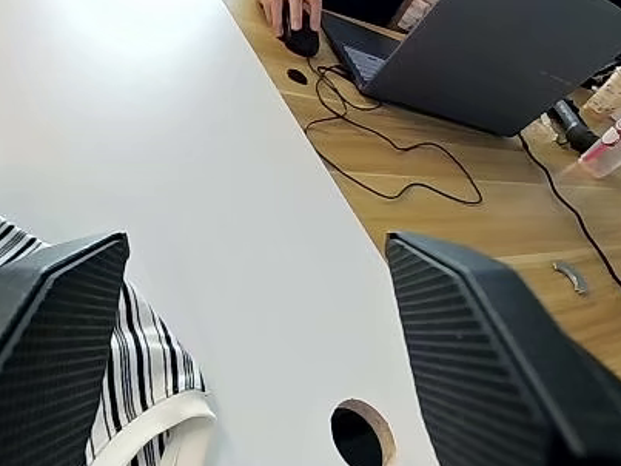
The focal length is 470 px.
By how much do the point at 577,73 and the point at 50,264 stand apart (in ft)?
2.618

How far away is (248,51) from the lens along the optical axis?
0.599 m

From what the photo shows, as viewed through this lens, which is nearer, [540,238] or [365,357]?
[365,357]

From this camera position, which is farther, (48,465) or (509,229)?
(509,229)

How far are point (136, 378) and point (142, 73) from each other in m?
0.317

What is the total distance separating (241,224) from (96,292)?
0.990 feet

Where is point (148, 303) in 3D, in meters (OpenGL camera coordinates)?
(-0.105, -0.045, -0.295)

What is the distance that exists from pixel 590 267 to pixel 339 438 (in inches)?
19.93

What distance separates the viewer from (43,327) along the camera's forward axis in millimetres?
65

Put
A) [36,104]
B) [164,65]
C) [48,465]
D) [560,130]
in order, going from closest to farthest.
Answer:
[48,465], [36,104], [164,65], [560,130]

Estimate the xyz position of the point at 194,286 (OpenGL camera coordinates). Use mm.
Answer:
(-81, -37, -322)

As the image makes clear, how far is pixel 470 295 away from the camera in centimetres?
7.2

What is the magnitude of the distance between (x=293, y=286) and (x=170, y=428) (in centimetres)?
14.6

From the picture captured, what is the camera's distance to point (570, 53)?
0.671m

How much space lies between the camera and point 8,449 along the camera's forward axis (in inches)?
2.28

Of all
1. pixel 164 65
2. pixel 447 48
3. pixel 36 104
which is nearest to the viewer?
pixel 36 104

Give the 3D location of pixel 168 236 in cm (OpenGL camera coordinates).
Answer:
(-10.5, -0.3, -33.8)

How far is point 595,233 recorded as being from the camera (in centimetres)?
74.7

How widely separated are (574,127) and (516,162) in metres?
0.273

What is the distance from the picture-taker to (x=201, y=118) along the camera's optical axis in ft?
1.478

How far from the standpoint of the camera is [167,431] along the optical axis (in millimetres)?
254

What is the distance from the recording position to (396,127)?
0.663m
